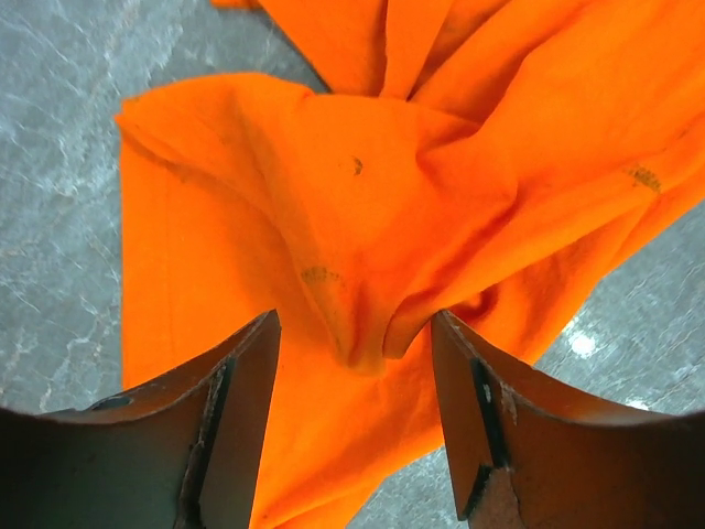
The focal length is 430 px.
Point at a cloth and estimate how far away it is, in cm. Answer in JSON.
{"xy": [498, 148], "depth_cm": 17.1}
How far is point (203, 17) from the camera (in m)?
0.19
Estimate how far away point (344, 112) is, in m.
0.18
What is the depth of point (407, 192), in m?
0.18
